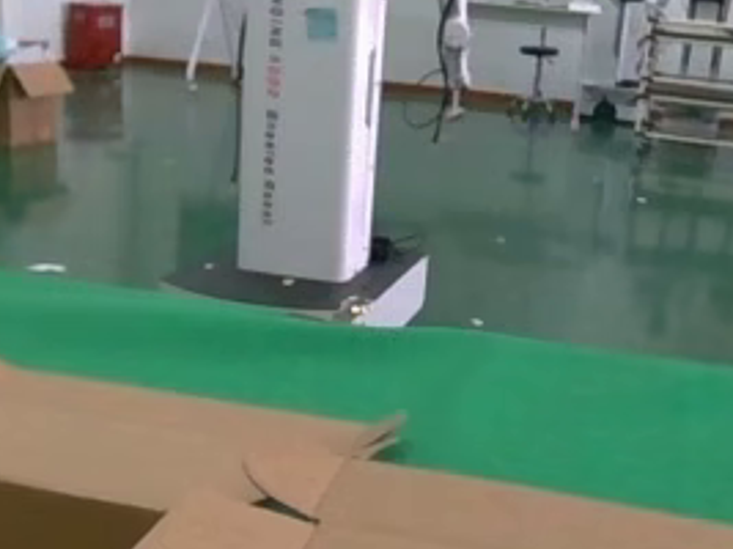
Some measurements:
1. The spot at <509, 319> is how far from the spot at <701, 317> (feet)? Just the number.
2
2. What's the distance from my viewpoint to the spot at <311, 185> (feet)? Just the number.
8
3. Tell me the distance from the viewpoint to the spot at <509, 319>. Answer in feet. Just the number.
11
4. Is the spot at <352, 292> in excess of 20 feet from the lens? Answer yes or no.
no
